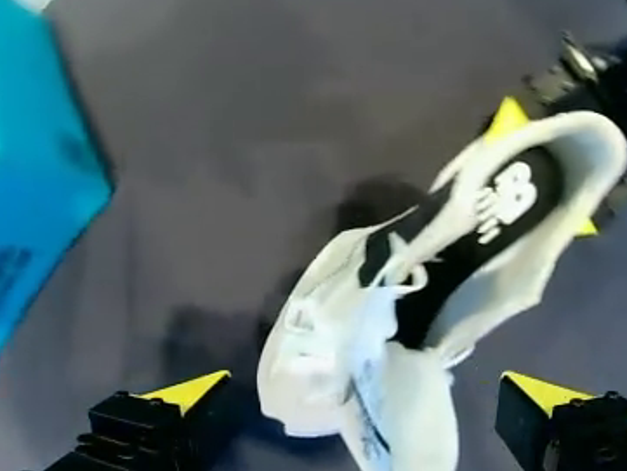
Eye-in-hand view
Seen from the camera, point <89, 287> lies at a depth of 0.300 meters.
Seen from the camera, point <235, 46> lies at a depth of 0.291 meters.
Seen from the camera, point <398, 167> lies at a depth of 0.274 meters.
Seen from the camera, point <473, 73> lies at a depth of 0.269 meters.
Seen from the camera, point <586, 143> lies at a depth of 0.168 meters.
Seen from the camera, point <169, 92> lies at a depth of 0.296 meters.
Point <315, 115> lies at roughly 0.282 meters from the camera.
